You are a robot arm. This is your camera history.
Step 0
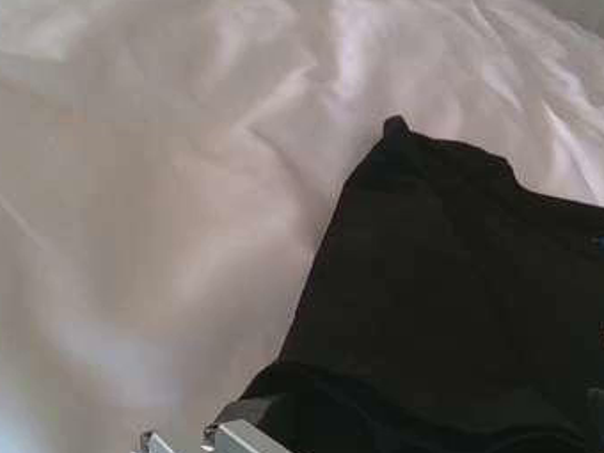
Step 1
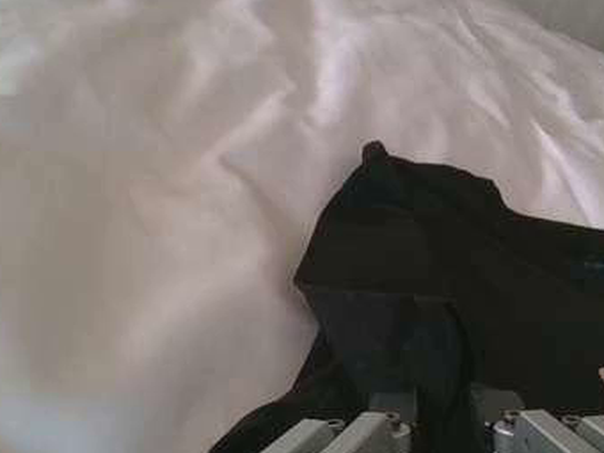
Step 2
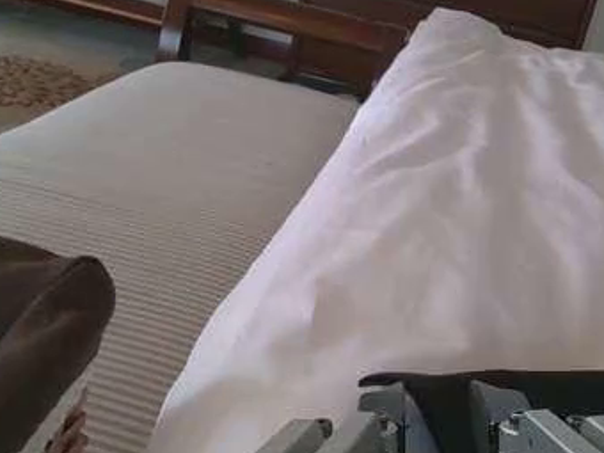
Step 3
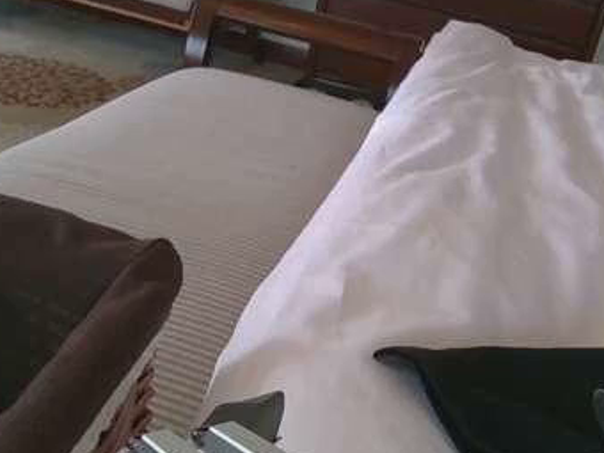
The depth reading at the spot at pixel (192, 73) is 139 centimetres.
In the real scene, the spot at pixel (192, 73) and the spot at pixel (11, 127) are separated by 100 centimetres, point to point.
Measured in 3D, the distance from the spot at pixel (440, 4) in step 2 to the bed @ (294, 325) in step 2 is 265 centimetres.
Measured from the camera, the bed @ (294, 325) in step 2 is 30 centimetres away.
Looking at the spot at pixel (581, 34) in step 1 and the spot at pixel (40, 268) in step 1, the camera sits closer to the spot at pixel (40, 268) in step 1.
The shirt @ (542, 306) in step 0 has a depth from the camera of 33 centimetres.
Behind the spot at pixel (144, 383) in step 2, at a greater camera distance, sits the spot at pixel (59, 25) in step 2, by 262 centimetres.
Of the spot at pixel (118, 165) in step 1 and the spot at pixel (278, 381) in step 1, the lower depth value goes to the spot at pixel (278, 381) in step 1.
